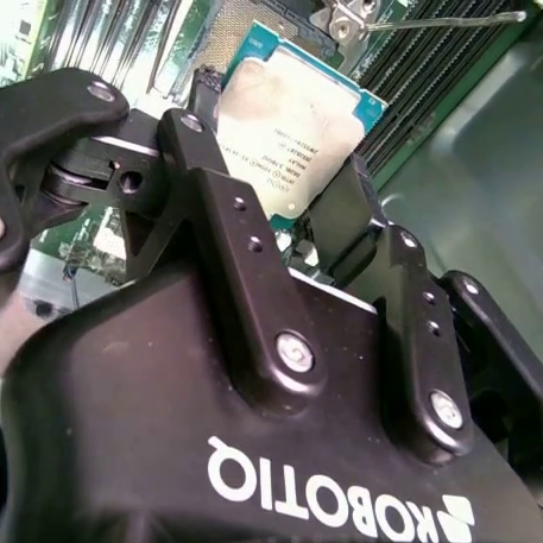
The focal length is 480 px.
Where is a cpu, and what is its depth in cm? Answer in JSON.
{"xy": [302, 113], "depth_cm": 12.8}
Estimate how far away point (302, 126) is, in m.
0.13
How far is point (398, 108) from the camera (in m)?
0.21
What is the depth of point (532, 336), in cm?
14.6
